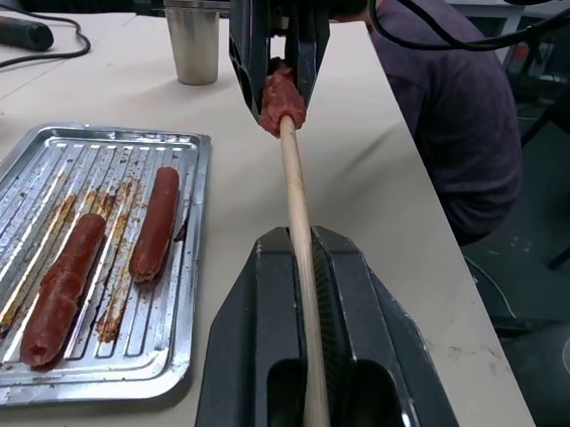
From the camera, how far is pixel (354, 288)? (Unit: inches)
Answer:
2.7in
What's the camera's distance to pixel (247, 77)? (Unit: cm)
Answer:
14.5cm
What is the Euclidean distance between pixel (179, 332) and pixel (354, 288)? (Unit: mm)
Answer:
125mm
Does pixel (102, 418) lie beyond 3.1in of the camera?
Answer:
yes
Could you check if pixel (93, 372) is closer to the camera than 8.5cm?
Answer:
no
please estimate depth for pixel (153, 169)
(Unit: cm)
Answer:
28.3cm
